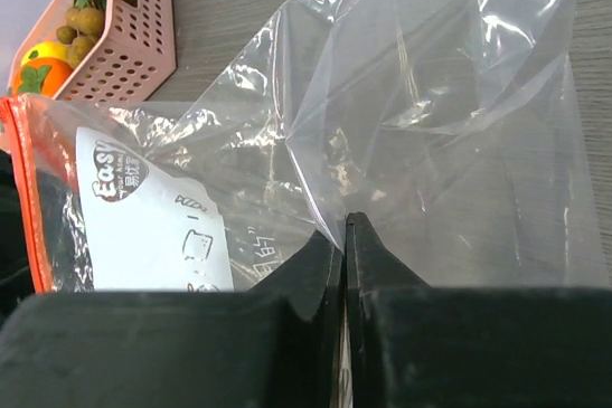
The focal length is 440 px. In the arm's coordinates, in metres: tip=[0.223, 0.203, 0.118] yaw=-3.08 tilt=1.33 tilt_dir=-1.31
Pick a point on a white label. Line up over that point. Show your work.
White label: pixel (152, 224)
Where the gripper would land: (471, 262)
Gap right in the image ≈ -0.070 m
Gap up in the image ≈ 0.004 m
Image right, in the arm's axes = (cos(yaw), sin(yaw)) = (cos(-3.08), sin(-3.08)) = (-0.998, -0.062)
Image up, in the arm's axes = (-sin(yaw), cos(yaw)) = (0.062, -0.998)
Move = gap right × image right + gap up × image up = -0.070 × (-0.998, -0.062) + 0.004 × (0.062, -0.998) = (0.070, 0.000) m
New position = tip + move = (0.223, 0.203) + (0.070, 0.000) = (0.293, 0.203) m
Length of the move = √(0.070² + 0.000²) = 0.070 m
Lined up before the move (within 0.02 m)? 0.070 ≥ 0.02, so no
